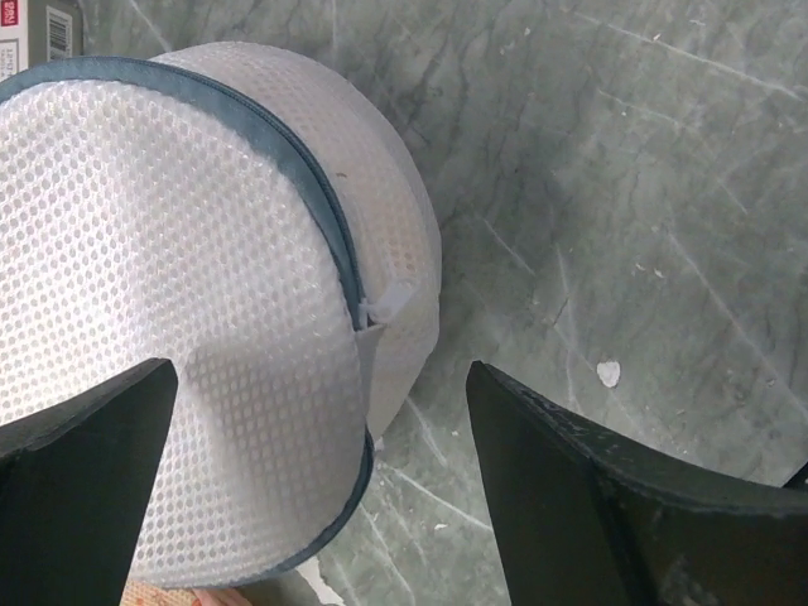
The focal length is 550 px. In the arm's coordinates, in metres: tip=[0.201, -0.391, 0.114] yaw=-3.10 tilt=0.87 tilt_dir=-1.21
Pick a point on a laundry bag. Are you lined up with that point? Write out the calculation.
Laundry bag: at (163, 207)
Going straight down, the gripper lands at: (319, 370)
Gap right in the picture ~ -0.032 m
Gap up in the picture ~ 0.043 m
Picture right, in the arm's axes = (cos(yaw), sin(yaw)) = (cos(-3.10), sin(-3.10)) = (-0.999, -0.042)
Picture up, in the arm's axes = (-sin(yaw), cos(yaw)) = (0.042, -0.999)
Move = gap right * picture right + gap up * picture up = -0.032 * (-0.999, -0.042) + 0.043 * (0.042, -0.999) = (0.034, -0.042) m
New position = tip + move = (0.201, -0.391) + (0.034, -0.042) = (0.235, -0.433) m
Distance to move = sqrt(0.034**2 + (-0.042)**2) = 0.054 m
Lined up (within 0.02 m)? 0.054 >= 0.02, so no
